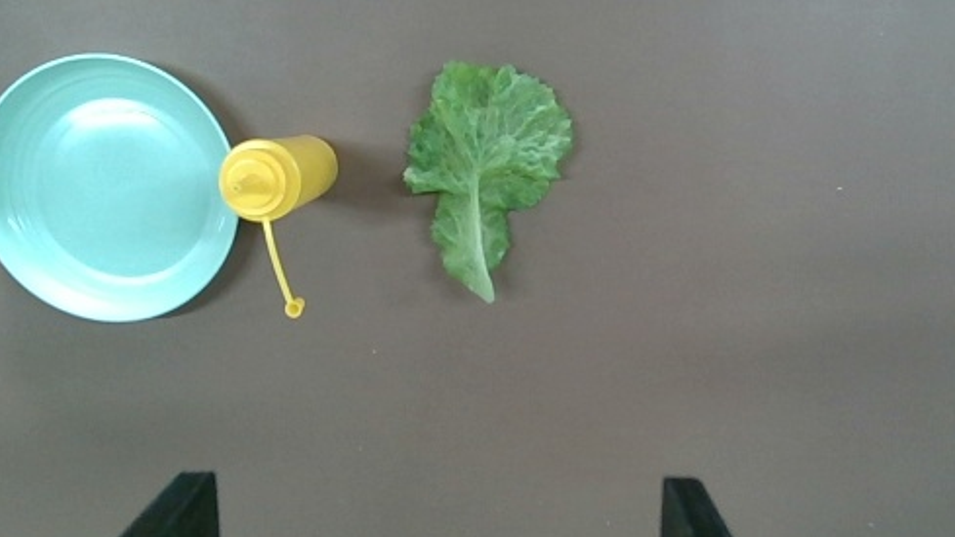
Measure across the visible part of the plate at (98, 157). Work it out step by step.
True size ≈ 19.7 cm
Edge pixels: (104, 55), (104, 319)
Apparent size = 319 - 55 = 264 px
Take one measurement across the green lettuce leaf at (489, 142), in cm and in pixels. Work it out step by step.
True size ≈ 14.2 cm
Edge pixels: (435, 242), (526, 74)
Apparent size = √((526 - 435)² + (242 - 74)²) = 191 px
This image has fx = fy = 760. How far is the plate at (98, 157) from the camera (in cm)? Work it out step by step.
Depth = focal length × true size / apparent size = 760 × 19.7 / 264 = 56.7 cm
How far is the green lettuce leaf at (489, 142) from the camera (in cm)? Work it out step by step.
Depth = focal length × true size / apparent size = 760 × 14.2 / 191 = 56.5 cm
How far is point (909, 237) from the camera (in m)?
0.581
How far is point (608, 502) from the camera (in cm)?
61.6
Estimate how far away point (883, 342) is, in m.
0.594
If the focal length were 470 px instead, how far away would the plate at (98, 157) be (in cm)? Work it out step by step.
Depth = focal length × true size / apparent size = 470 × 19.7 / 264 = 35.1 cm
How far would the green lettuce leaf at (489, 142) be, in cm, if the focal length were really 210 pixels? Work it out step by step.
Depth = focal length × true size / apparent size = 210 × 14.2 / 191 = 15.6 cm
